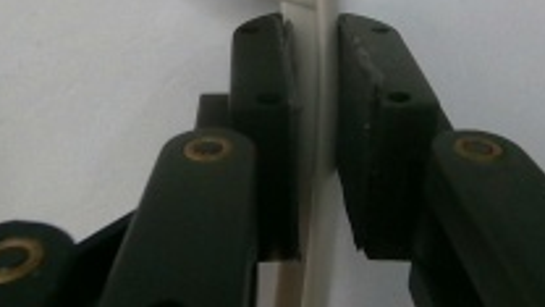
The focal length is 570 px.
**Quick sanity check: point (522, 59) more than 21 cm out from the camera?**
no

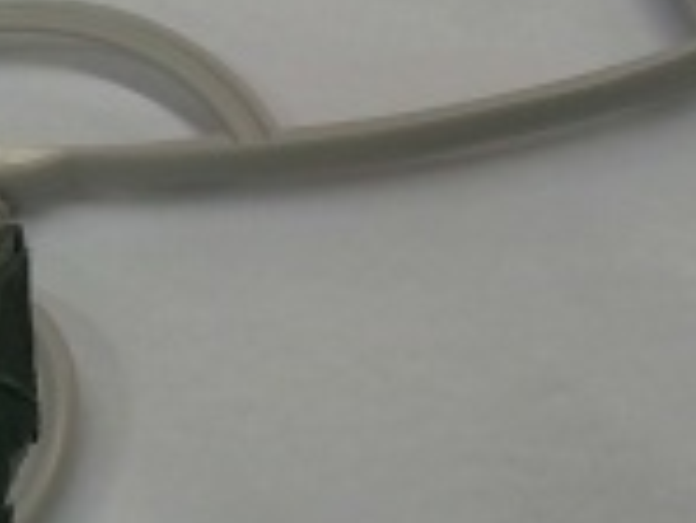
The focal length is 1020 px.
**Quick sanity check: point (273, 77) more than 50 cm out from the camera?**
no

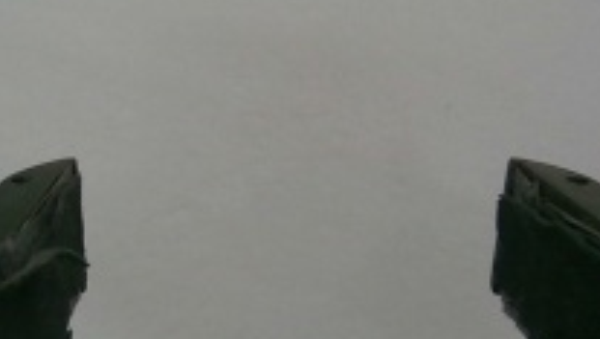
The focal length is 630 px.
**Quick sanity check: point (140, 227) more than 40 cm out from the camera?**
no

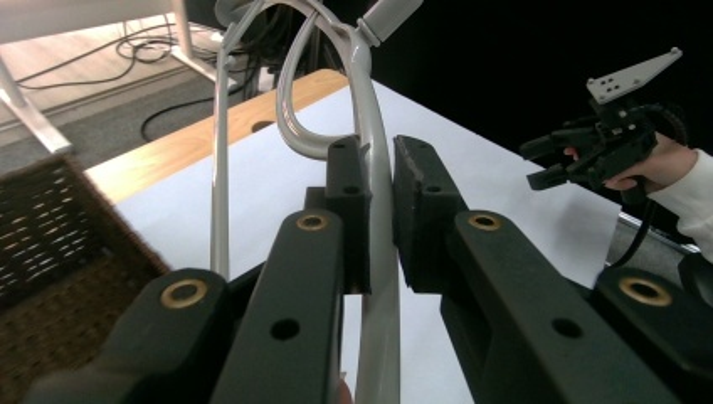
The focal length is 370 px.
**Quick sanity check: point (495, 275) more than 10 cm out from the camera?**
no

